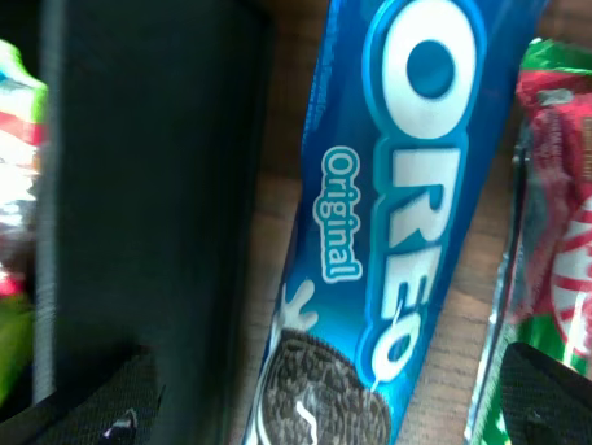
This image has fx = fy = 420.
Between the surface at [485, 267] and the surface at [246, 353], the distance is 0.086 m.
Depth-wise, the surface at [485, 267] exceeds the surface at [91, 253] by 0.050 m.
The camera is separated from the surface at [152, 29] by 0.079 m.
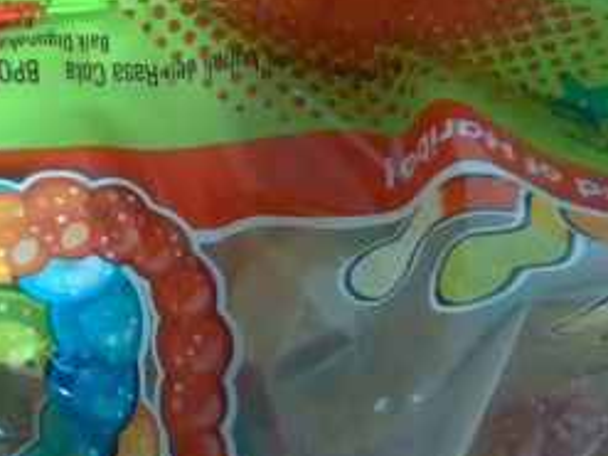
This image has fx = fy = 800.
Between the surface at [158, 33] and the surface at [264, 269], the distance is 0.031 m.
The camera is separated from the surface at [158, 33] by 0.097 m.
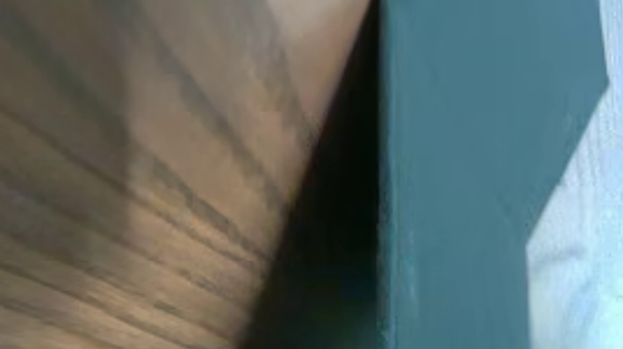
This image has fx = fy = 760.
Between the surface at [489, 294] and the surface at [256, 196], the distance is 0.103 m.
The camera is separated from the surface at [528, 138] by 0.283 m.
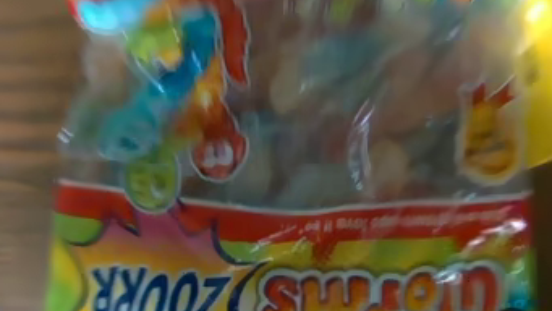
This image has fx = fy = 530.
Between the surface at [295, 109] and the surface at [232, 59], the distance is 0.023 m.
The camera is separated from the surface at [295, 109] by 0.145 m.
